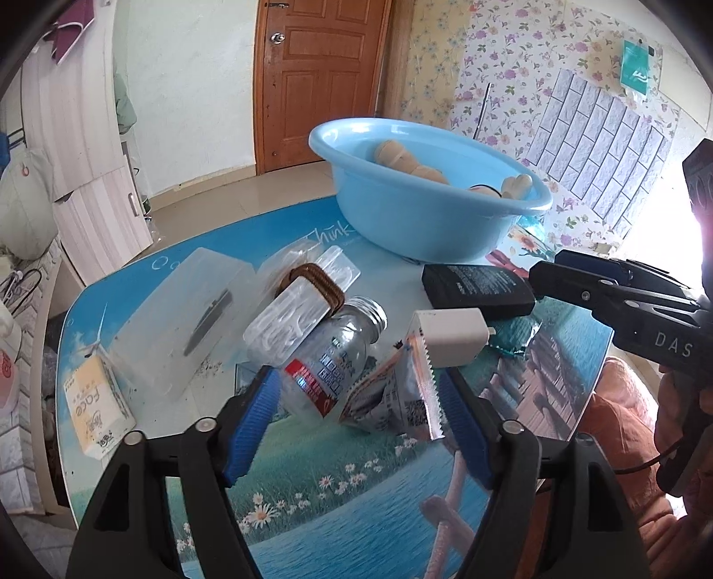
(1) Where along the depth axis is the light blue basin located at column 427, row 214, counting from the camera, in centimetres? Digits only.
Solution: 18.8
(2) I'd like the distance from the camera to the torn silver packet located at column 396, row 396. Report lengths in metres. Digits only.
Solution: 0.123
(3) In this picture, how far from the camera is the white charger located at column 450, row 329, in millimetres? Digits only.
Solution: 152
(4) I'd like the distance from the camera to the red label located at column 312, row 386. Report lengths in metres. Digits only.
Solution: 0.128
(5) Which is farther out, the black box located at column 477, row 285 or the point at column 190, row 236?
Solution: point at column 190, row 236
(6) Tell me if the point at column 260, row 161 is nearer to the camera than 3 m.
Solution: Yes.
